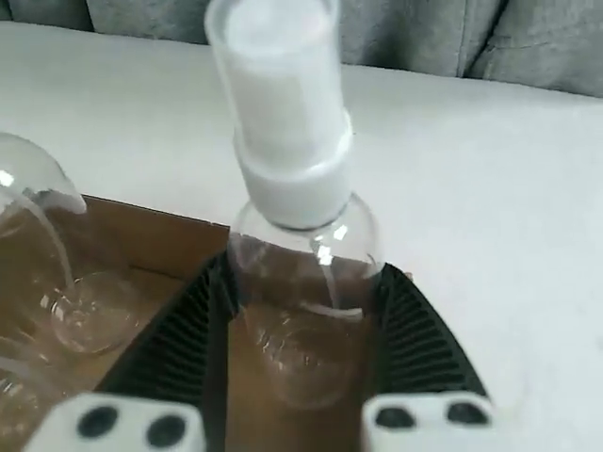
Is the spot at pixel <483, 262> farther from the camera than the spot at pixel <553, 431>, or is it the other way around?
The spot at pixel <483, 262>.

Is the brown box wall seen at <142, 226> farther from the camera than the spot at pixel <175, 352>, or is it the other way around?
The brown box wall seen at <142, 226>.

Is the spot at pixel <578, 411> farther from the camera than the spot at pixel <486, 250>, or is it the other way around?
The spot at pixel <486, 250>.

